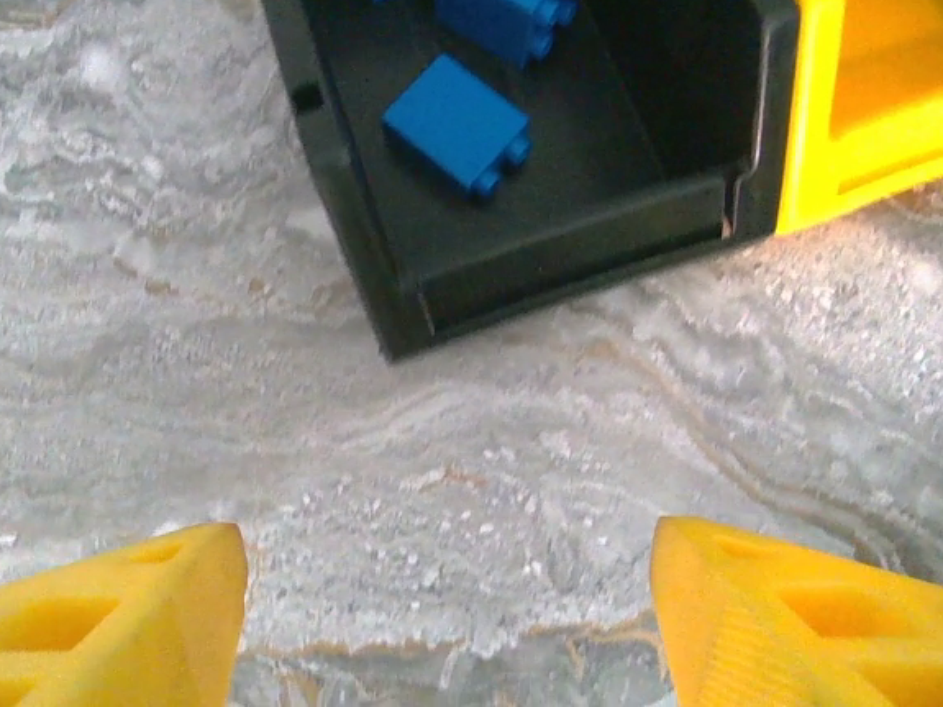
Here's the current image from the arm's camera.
Q: Starting at the blue legos in the picture, would you move down or up to reach the black bin at x=560, y=271?
A: down
Q: Is one of the blue legos narrow enough for the fingers, given they open to 0.7 inches? (yes/no)
A: no
